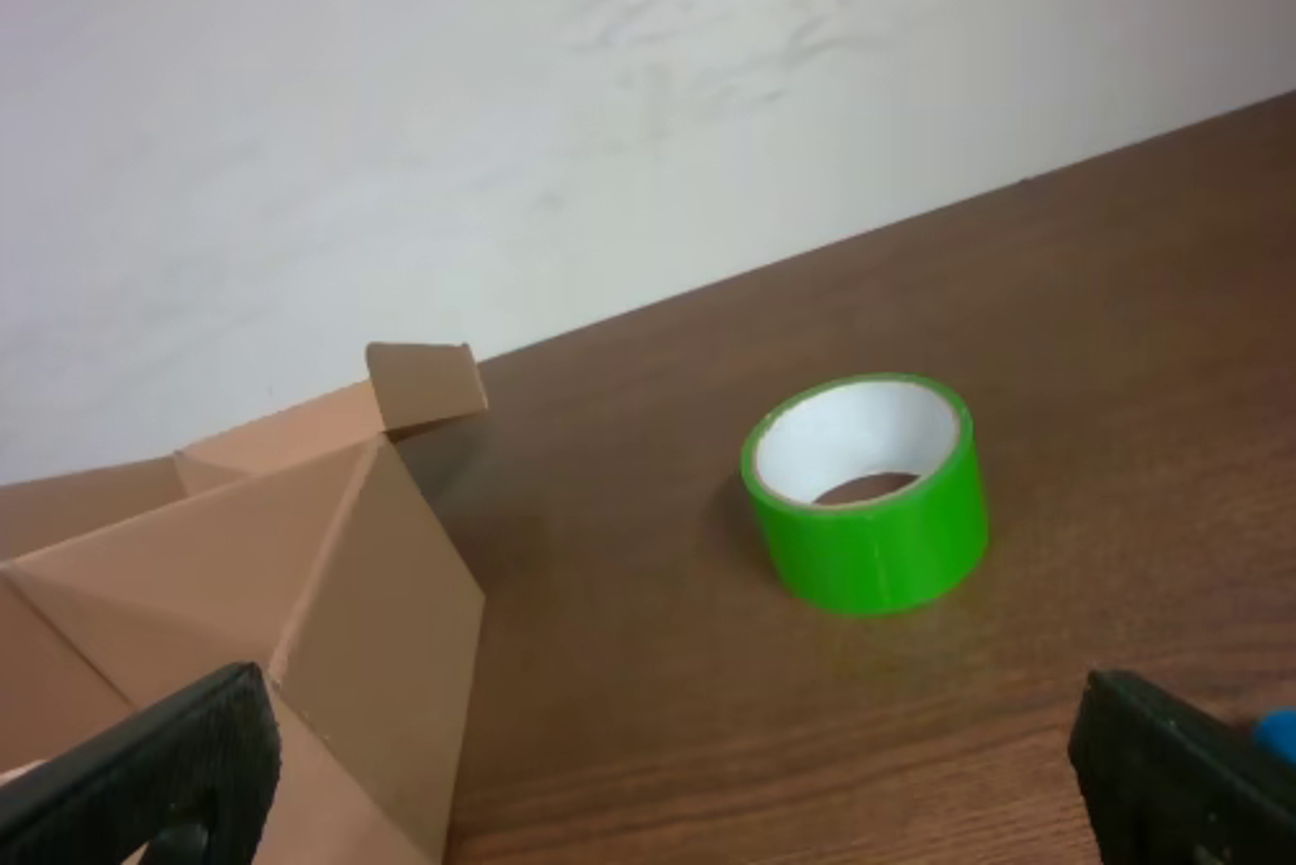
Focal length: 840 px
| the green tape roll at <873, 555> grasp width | 8.0 centimeters. |
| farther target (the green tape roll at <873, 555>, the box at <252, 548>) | The box. |
